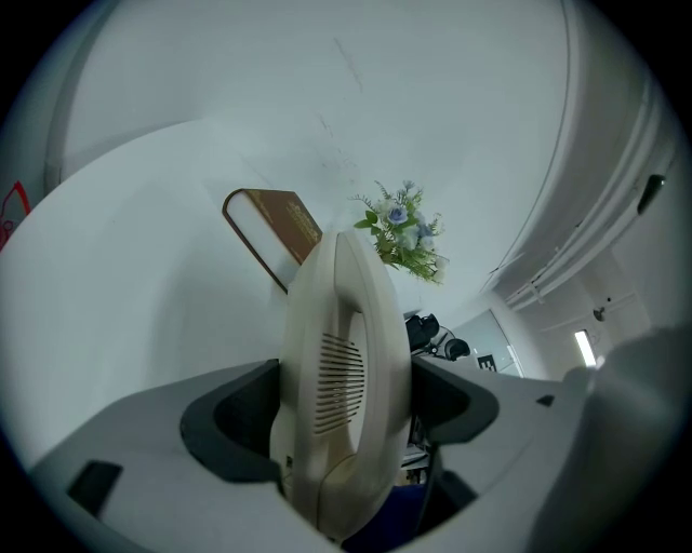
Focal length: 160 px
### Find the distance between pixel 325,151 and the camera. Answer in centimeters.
Approximately 33.4 centimeters.

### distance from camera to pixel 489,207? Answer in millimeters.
Approximately 638 millimeters.

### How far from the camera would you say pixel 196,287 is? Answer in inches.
4.5 inches, roughly.

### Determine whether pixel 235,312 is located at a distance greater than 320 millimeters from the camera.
No

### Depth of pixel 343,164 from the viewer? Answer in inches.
14.6 inches.

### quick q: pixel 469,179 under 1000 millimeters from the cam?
Yes

